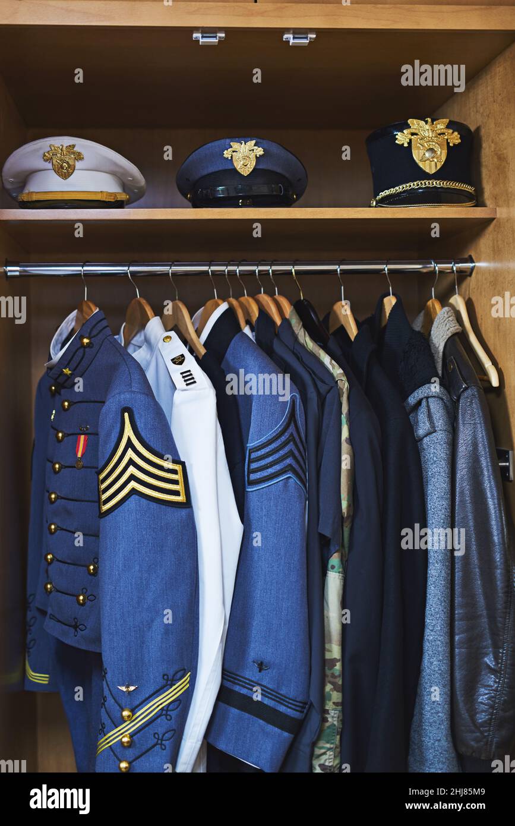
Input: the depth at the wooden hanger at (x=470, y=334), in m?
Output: Maybe 1.979 m.
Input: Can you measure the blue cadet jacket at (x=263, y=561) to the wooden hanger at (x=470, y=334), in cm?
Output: They're about 58.4 cm apart.
